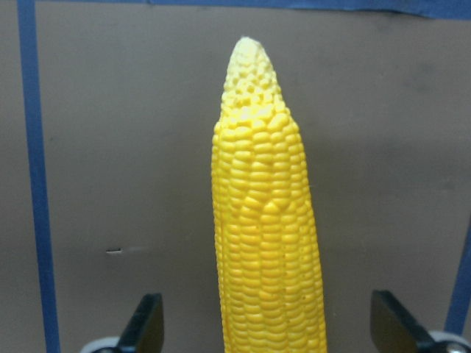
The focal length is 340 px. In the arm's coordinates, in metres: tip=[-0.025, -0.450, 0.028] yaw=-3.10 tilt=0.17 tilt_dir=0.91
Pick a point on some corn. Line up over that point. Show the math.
Corn: pixel (267, 253)
Spot straight below the gripper: (263, 299)
Gap right in the picture ≈ 0.001 m
Gap up in the picture ≈ 0.030 m
Picture right, in the arm's axes = (cos(yaw), sin(yaw)) = (cos(-3.10), sin(-3.10)) = (-0.999, -0.042)
Picture up, in the arm's axes = (-sin(yaw), cos(yaw)) = (0.042, -0.999)
Move = gap right · picture right + gap up · picture up = 0.001 · (-0.999, -0.042) + 0.030 · (0.042, -0.999) = (0.000, -0.030) m
Goal = tip + move = (-0.025, -0.450) + (0.000, -0.030) = (-0.025, -0.480) m
Length of the move = √(0.000² + (-0.030)²) = 0.030 m
Lined up already (within 0.02 m)? 0.030 ≥ 0.02, so no
